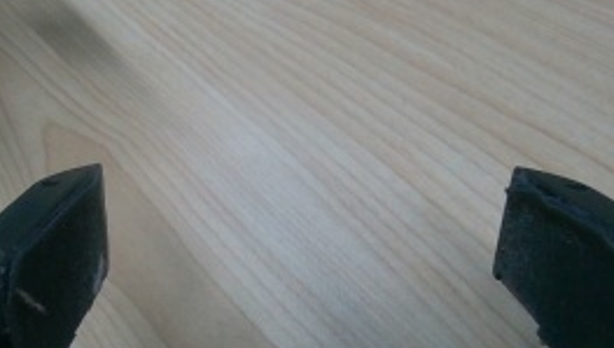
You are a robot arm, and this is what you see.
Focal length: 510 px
**depth check: the point at (x=211, y=262) beyond the point at (x=435, y=131)? True or false?**
False

**Is the point at (x=17, y=342) nearer the camera than the point at (x=325, y=155), or is it the reverse?**
The point at (x=17, y=342)

**What distance is the point at (x=458, y=127) from the camera at (centimeters)?**
17.5 centimeters

